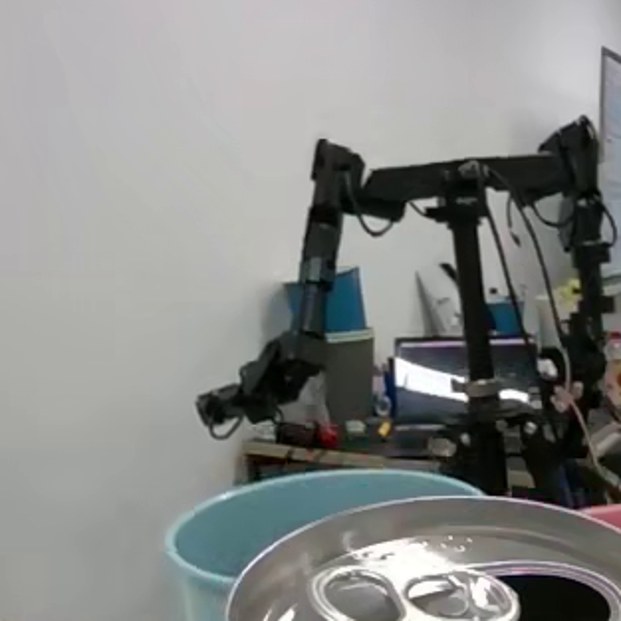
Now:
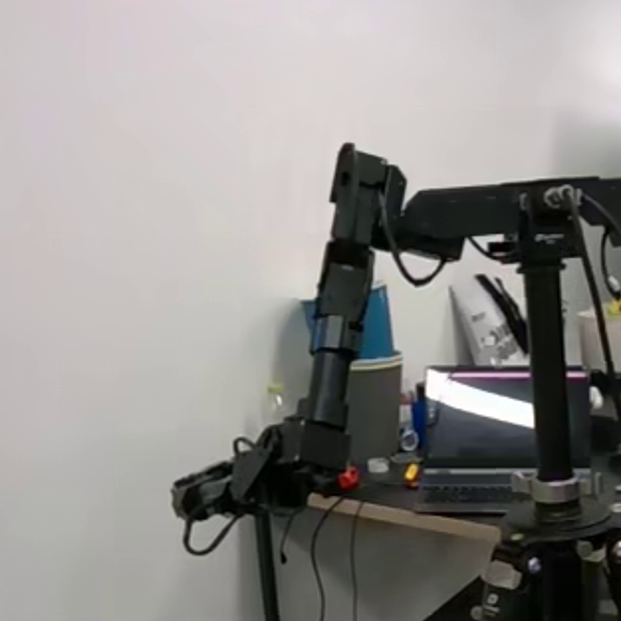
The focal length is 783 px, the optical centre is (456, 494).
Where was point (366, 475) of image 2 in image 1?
[344, 433]
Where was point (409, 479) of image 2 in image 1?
[383, 434]
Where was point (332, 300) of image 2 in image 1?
[313, 247]
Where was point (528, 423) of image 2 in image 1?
hidden
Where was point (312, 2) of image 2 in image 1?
[286, 24]
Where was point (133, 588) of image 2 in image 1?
[147, 530]
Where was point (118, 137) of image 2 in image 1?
[126, 144]
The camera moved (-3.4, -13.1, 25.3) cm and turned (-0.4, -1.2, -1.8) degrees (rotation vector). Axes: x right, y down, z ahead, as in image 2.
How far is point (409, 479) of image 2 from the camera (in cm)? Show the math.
Match in image 1: (383, 434)
Lens distortion: small
Corrected for the turn = (383, 434) rotated by (0.4, 1.2, 1.8) degrees = (401, 427)
Shift in y = 427 - 479 = -52 px
Pixels from centre = 427 - 494 = -67 px
Depth = (focal length * move down - pixels from centre * move ahead) / shift = (783 * (-13.1) - (-67) * 25.3) / (-52) = (-10257.3 - (-1695.1)) / (-52) = -8562.2 / (-52) = 164.7 cm
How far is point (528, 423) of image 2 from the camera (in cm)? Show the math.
Match in image 1: hidden, so can't triangulate
Estimated depth: about 166.0 cm
